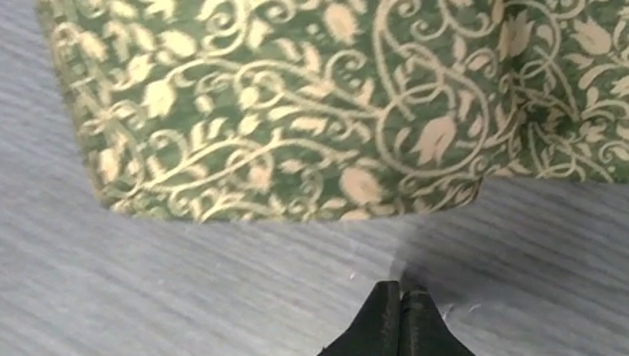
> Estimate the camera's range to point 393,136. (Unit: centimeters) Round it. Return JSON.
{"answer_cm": 9}
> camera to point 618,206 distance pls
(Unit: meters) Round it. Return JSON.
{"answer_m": 0.12}
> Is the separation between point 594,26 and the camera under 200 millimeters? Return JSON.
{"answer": true}
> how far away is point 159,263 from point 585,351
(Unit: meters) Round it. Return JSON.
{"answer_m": 0.13}
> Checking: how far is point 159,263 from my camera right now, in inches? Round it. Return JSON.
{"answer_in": 8}
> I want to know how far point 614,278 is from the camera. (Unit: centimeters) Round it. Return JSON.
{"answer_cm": 12}
